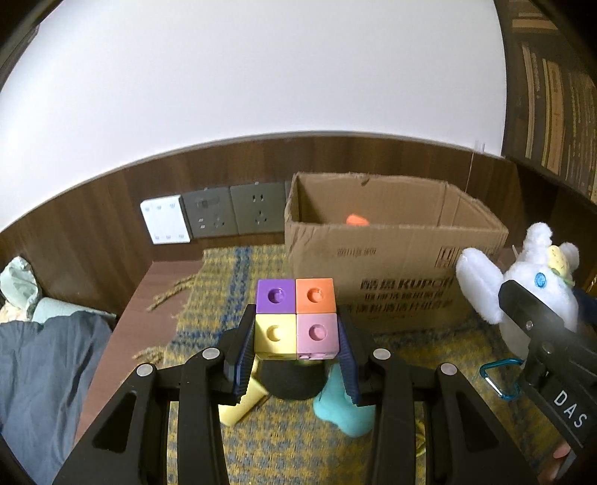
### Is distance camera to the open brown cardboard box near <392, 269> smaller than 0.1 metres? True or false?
False

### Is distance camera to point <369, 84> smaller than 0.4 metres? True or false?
True

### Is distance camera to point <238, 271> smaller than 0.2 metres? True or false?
False

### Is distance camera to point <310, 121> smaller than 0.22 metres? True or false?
False

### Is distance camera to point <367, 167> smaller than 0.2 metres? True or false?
False

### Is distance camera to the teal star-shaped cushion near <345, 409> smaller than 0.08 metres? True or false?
False

